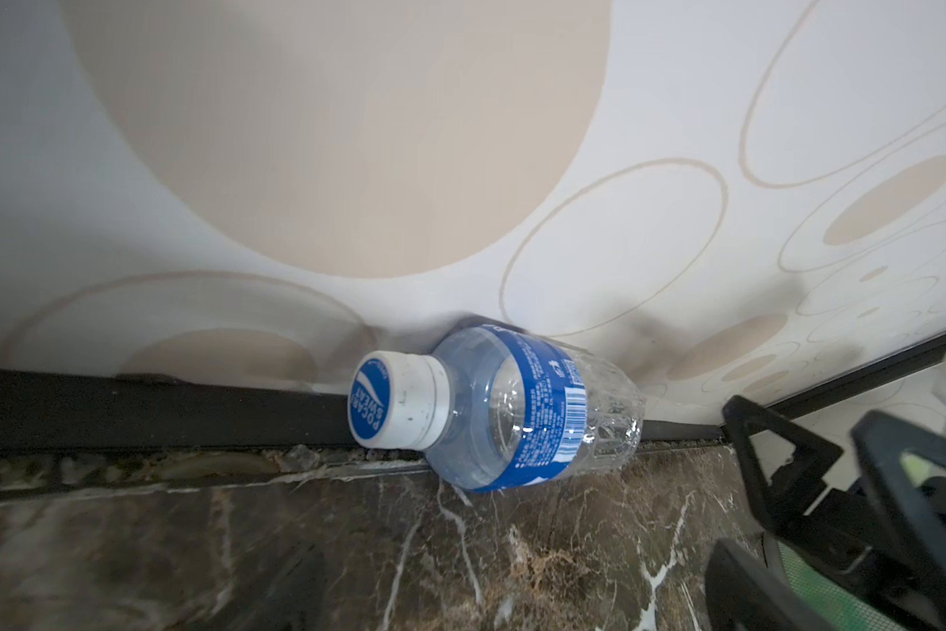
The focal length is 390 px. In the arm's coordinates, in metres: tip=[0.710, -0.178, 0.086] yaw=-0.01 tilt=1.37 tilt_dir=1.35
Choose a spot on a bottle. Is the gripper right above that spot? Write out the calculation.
Bottle: at (515, 409)
Going straight down, the gripper lands at: (373, 617)
Error right in the picture ≈ 0.010 m
Error up in the picture ≈ 0.053 m
Picture right, in the arm's axes = (cos(yaw), sin(yaw)) = (cos(-0.01), sin(-0.01)) = (1.000, -0.010)
Picture up, in the arm's axes = (-sin(yaw), cos(yaw)) = (0.010, 1.000)
Move = error right × picture right + error up × picture up = 0.010 × (1.000, -0.010) + 0.053 × (0.010, 1.000) = (0.011, 0.053) m
Target = tip + move = (0.710, -0.178) + (0.011, 0.053) = (0.721, -0.125) m
Length of the move = √(0.011² + 0.053²) = 0.054 m
Lined up (within 0.02 m)? 0.054 ≥ 0.02, so no
